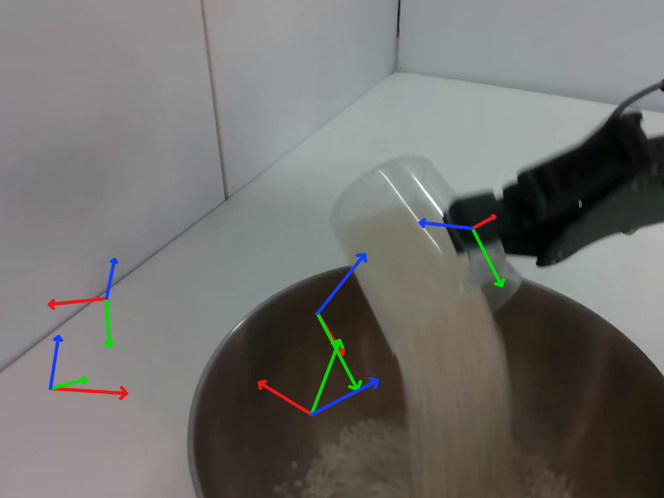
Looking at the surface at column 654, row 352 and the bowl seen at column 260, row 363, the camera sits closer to the bowl seen at column 260, row 363.
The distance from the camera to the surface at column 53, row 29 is 0.385 meters.
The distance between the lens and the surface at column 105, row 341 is 0.452 meters.
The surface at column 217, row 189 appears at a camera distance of 0.585 meters.
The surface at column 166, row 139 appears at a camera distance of 0.504 meters.
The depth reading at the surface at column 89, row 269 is 0.475 meters.
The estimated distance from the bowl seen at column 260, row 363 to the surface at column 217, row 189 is 0.280 meters.
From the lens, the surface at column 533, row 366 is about 0.363 meters away.
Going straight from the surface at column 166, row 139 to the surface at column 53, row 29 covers 0.133 meters.
